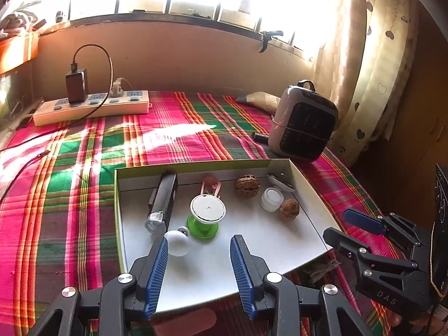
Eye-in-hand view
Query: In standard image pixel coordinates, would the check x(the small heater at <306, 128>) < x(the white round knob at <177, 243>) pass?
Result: no
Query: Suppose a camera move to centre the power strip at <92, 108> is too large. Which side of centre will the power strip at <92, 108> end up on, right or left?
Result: right
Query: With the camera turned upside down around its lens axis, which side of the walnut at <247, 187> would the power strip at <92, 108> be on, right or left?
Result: right
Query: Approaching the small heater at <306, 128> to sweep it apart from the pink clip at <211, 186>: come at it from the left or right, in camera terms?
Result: left
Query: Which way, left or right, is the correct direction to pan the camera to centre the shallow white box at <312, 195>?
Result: right
